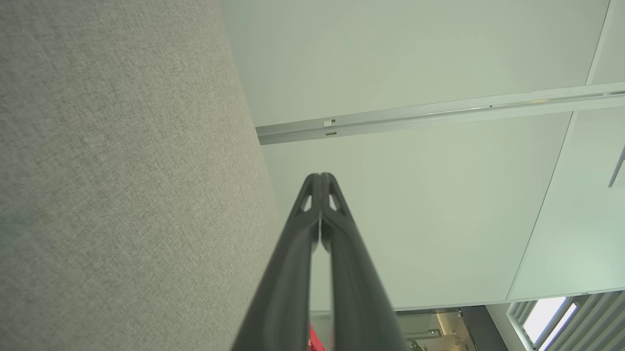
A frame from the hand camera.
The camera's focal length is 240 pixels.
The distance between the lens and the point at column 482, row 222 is ninety centimetres.
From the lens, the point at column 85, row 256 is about thirteen centimetres away.
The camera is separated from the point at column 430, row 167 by eighty centimetres.
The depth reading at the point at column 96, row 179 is fourteen centimetres.
